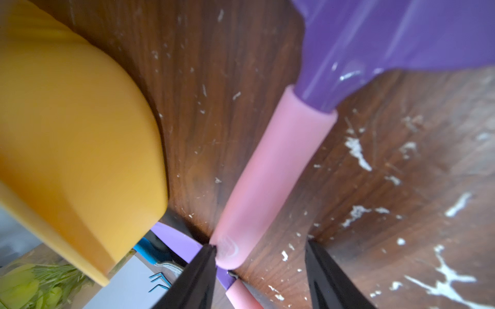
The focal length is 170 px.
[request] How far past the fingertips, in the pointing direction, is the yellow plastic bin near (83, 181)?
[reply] 8 mm or so.
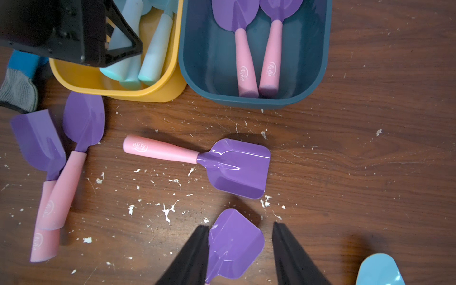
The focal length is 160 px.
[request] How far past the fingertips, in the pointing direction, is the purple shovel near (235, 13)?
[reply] 235 mm or so.
